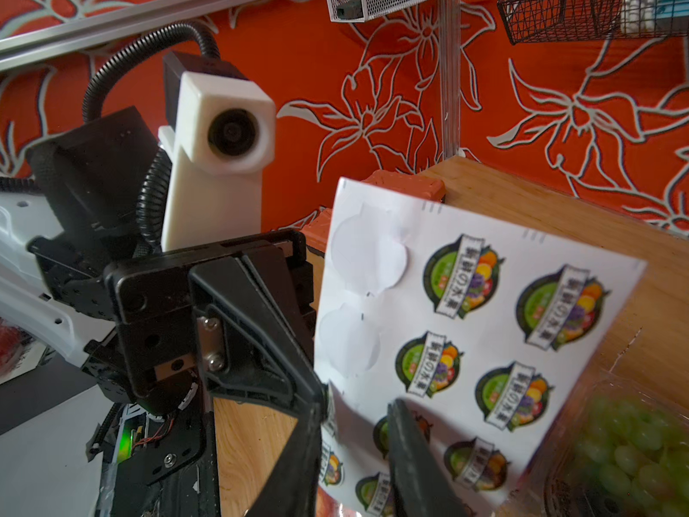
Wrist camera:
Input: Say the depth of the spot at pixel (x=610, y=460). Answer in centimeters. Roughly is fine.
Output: I'd say 22 cm.
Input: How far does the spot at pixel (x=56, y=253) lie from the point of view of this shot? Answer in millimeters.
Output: That's 211 mm.
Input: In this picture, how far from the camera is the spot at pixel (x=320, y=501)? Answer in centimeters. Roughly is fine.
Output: About 14 cm.
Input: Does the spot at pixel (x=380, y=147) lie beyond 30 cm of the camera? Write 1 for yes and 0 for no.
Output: 1
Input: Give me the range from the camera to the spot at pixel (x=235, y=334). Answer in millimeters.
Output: The spot at pixel (x=235, y=334) sits about 142 mm away.
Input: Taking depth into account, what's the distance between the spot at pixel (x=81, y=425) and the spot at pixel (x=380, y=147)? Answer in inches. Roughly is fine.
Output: Just about 30 in.
